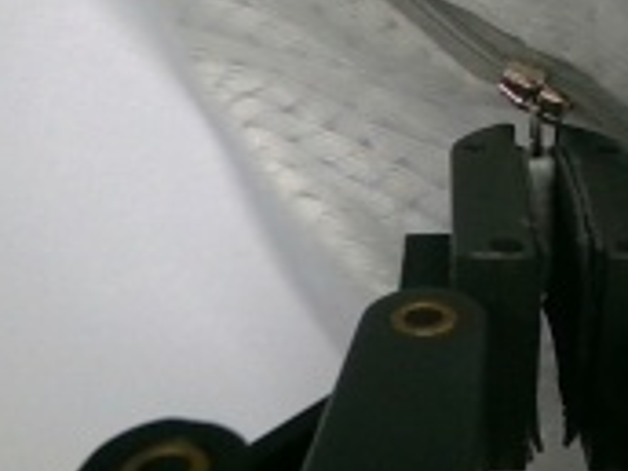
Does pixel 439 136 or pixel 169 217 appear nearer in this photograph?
pixel 439 136

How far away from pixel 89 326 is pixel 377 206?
0.058 m

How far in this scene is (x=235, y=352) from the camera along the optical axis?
13.5cm

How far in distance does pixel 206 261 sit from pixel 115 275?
0.015m

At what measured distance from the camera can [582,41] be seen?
0.103m

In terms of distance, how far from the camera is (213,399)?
0.134 m

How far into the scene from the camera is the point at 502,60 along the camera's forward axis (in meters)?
0.109

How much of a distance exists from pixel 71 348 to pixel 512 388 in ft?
0.285

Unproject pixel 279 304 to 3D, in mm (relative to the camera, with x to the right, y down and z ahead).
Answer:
(-5, 11, 135)

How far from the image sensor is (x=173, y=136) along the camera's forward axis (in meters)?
0.144

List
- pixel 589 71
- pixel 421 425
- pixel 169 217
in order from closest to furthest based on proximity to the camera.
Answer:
pixel 421 425 → pixel 589 71 → pixel 169 217

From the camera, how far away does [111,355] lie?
0.139 m

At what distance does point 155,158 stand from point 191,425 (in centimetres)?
8.7

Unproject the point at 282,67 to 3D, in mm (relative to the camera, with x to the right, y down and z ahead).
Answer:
(-4, -25, 120)

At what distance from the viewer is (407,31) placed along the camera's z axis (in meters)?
0.113

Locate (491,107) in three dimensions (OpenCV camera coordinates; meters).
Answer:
(0.025, -0.018, 0.110)

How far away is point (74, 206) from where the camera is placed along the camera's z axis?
145mm

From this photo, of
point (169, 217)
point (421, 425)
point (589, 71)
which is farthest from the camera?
point (169, 217)

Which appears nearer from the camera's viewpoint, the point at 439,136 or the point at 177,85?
the point at 439,136

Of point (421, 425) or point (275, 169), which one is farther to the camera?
point (275, 169)

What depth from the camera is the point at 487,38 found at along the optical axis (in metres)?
0.108
